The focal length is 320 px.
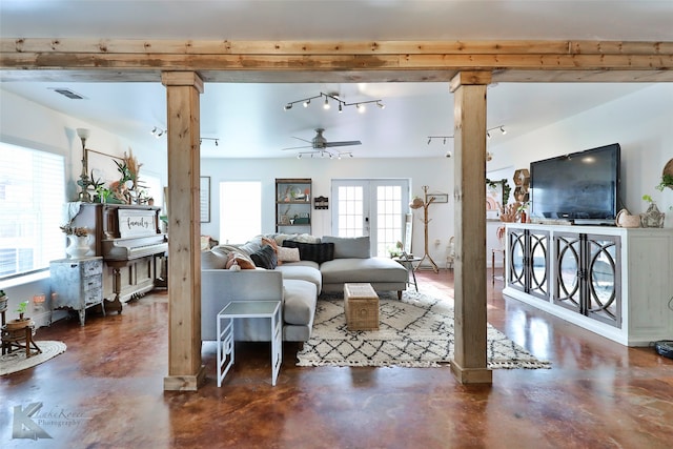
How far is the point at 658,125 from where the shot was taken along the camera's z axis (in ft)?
10.5

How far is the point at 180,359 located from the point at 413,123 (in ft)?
13.0

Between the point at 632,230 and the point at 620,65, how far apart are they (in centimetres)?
158

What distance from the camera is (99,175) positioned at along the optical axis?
4.60 metres

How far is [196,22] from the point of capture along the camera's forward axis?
210 centimetres

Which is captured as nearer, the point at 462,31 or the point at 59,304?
the point at 462,31

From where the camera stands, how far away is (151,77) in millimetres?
2400

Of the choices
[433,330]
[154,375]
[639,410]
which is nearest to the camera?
[639,410]

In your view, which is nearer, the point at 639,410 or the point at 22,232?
the point at 639,410

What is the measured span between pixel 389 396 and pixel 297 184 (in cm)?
555

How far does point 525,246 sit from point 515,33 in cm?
307

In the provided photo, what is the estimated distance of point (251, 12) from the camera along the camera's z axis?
1994mm

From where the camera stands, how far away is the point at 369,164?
725cm

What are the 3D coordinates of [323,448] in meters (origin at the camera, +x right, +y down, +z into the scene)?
(-0.07, 1.20, 1.73)

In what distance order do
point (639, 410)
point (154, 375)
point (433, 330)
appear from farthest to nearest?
point (433, 330), point (154, 375), point (639, 410)

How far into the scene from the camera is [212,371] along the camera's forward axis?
2592 mm

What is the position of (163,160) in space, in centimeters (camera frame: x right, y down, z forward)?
(-345, -128, 645)

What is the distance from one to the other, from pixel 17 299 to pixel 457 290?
4.38 metres

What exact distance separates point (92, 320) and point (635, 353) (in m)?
5.68

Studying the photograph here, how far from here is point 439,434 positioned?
183 cm

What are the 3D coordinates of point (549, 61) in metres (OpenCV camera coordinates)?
(1.52, -1.17, 2.31)

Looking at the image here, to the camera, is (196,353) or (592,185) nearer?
(196,353)

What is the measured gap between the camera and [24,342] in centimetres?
310
